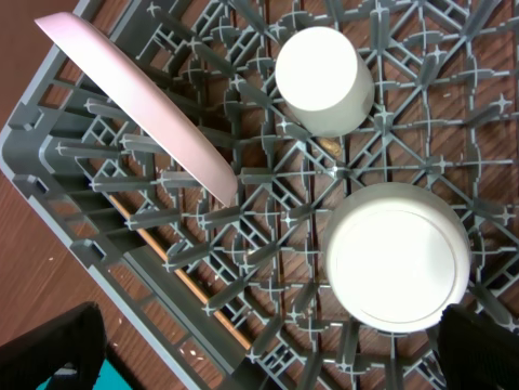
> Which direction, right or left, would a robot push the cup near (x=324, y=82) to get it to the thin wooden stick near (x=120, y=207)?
left
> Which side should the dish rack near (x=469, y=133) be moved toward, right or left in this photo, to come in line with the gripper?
left
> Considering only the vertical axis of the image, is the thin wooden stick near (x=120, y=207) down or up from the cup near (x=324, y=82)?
down
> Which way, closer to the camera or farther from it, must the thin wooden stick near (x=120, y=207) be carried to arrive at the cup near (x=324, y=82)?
closer
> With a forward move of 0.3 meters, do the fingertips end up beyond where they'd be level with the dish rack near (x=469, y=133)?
yes
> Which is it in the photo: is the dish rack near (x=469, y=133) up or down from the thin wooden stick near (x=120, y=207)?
up
